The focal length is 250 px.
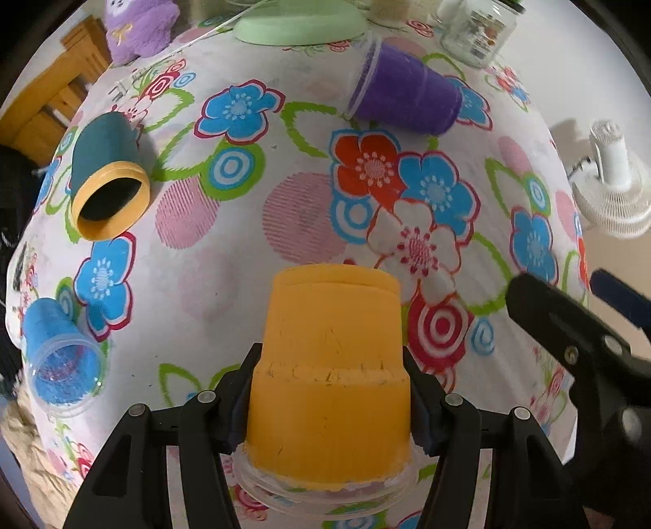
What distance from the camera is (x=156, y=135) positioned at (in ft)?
0.517

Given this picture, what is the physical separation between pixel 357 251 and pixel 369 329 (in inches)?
3.30

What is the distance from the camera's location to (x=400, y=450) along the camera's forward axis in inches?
2.80

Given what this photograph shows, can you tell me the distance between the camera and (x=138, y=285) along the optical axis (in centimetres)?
14.4

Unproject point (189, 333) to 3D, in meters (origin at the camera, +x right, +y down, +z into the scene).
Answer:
(-0.090, 0.033, 0.143)

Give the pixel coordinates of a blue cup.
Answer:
(61, 358)

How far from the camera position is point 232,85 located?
16.8 centimetres

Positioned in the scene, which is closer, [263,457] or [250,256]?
[263,457]

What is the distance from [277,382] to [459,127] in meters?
0.248

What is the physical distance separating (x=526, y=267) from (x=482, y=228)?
5.9cm

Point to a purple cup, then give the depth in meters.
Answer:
[402, 92], 0.121 meters

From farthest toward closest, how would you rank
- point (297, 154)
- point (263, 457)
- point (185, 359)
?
point (297, 154) > point (185, 359) > point (263, 457)

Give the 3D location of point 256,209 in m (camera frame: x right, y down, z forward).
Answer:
(-0.047, -0.048, 0.155)

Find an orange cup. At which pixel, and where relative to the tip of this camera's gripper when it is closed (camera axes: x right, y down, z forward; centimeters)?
(329, 378), offset (0.1, -0.6, -5.9)

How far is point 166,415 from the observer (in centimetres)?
6.7

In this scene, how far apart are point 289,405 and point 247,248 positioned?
108 millimetres

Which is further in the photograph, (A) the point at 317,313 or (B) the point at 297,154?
(B) the point at 297,154

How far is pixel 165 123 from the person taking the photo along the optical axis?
15.9 cm

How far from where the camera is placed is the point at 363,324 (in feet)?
0.263

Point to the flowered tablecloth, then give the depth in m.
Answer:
(284, 212), 0.156 m

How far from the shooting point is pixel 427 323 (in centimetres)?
15.4
